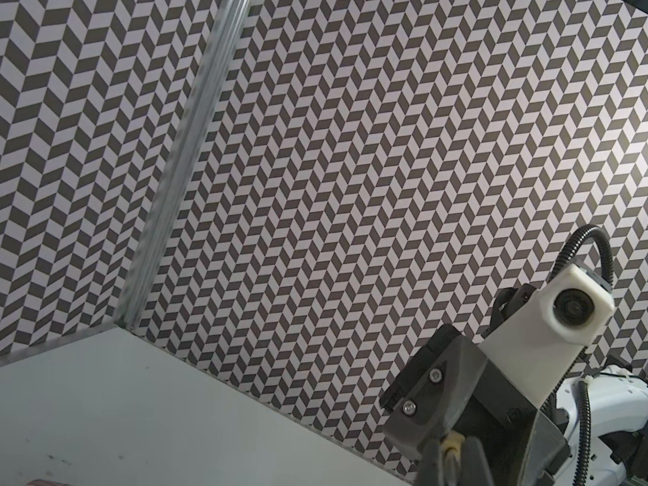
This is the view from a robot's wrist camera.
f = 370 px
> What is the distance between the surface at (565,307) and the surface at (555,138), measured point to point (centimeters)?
Approximately 56 cm.
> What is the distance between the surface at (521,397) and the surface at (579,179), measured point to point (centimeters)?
Approximately 58 cm.
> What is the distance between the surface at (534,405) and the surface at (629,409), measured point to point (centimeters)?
Approximately 28 cm.
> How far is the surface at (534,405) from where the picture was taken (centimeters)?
Approximately 18 cm.
